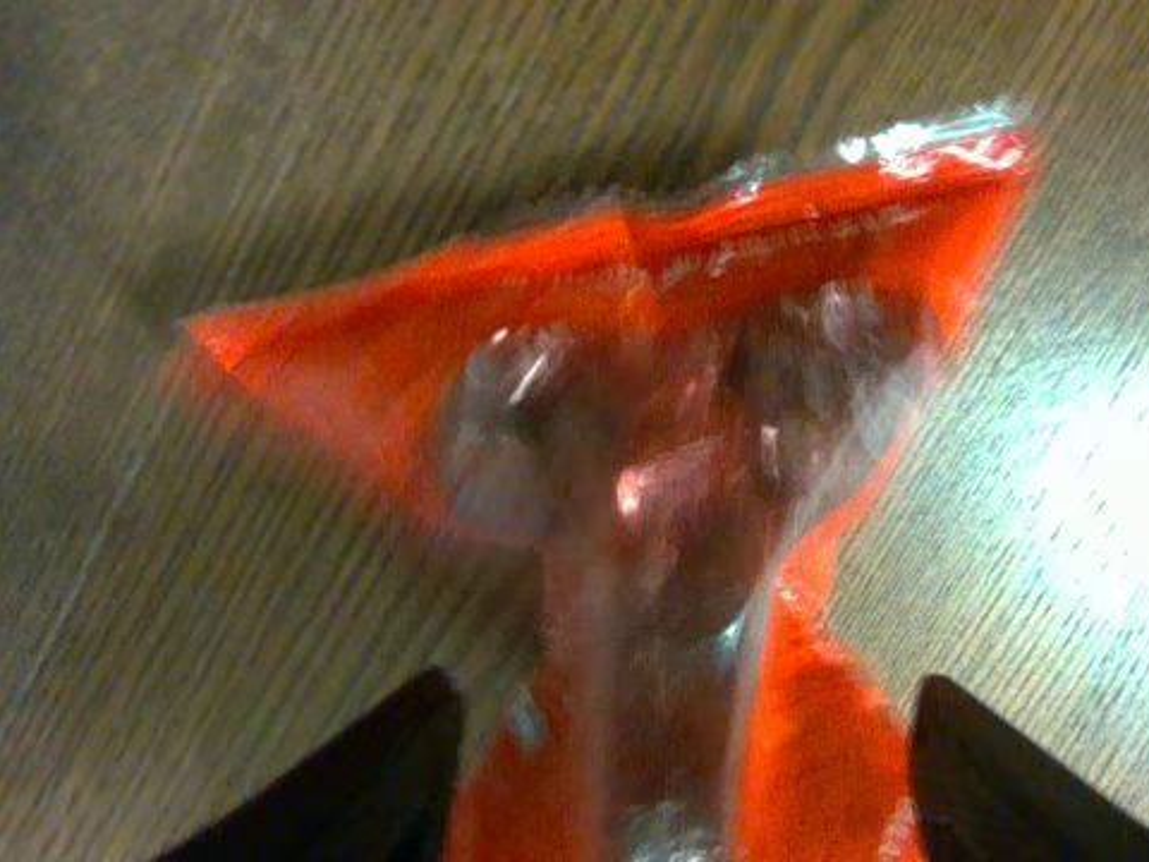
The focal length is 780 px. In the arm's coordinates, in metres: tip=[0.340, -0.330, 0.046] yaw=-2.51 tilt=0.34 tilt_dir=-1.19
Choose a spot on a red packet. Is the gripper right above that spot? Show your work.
Red packet: pixel (712, 480)
Spot straight below the gripper: (659, 601)
Offset right in the picture ≈ 0.009 m
Offset up in the picture ≈ 0.022 m
Picture right, in the arm's axes = (cos(yaw), sin(yaw)) = (cos(-2.51), sin(-2.51)) = (-0.807, -0.590)
Picture up, in the arm's axes = (-sin(yaw), cos(yaw)) = (0.590, -0.807)
Move = offset right × picture right + offset up × picture up = 0.009 × (-0.807, -0.590) + 0.022 × (0.590, -0.807) = (0.006, -0.023) m
Target = tip + move = (0.340, -0.330) + (0.006, -0.023) = (0.346, -0.353) m
Length of the move = √(0.006² + (-0.023)²) = 0.024 m
Lined up (within 0.02 m)? 0.024 ≥ 0.02, so no
